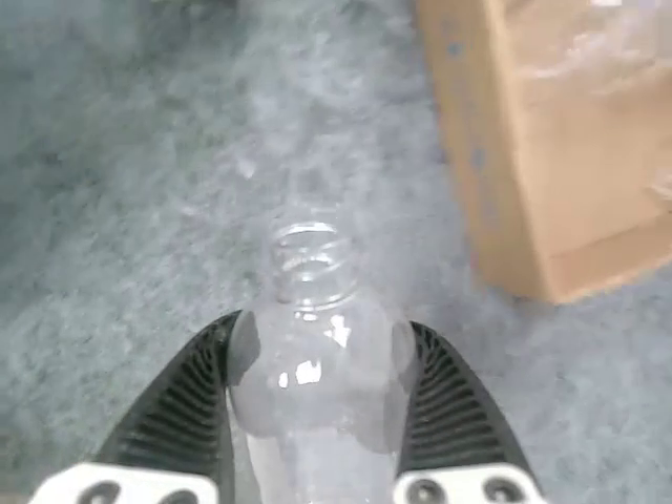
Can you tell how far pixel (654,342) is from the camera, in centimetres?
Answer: 26.0cm
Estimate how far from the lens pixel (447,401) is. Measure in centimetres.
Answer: 10.0cm
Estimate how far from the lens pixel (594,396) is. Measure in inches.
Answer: 9.9in
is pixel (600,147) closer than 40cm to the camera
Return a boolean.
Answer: true
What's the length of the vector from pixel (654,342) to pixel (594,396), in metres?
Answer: 0.047m
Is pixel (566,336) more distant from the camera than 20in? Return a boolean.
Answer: false
